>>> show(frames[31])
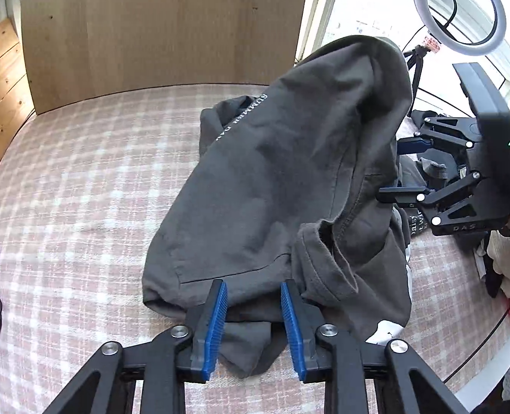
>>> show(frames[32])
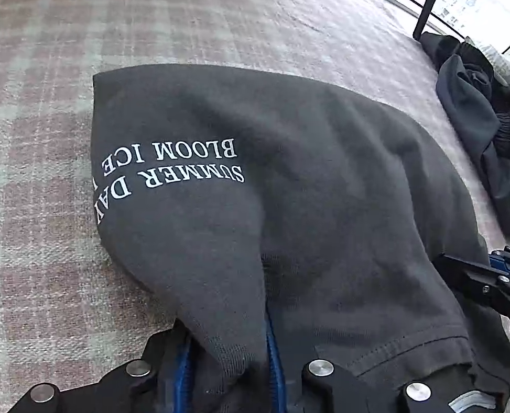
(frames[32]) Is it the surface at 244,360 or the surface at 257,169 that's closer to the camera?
the surface at 244,360
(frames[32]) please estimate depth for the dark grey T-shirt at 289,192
12.2 cm
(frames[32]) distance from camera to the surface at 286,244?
11.5 cm
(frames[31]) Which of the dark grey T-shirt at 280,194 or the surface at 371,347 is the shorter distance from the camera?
the surface at 371,347
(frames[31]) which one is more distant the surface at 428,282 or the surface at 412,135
the surface at 412,135
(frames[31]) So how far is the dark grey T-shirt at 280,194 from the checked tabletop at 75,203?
24.7 cm
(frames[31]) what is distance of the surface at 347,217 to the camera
19.5 cm
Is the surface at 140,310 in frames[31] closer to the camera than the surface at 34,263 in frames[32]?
nope
